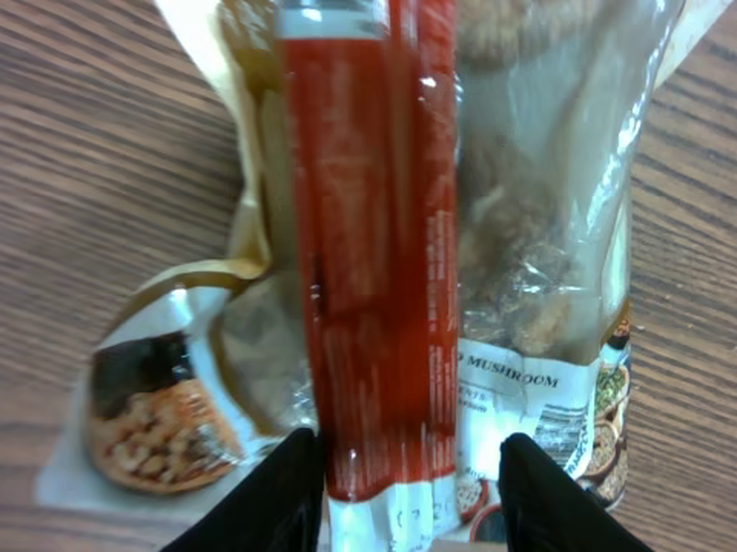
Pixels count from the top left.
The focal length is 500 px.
What does the arm have to do, in the gripper's frame, to bring its fingertips to the white barcode label @ (524, 396)? Reply in plain English.
0.023m right, 0.002m up and 0.015m forward to reach the white barcode label @ (524, 396).
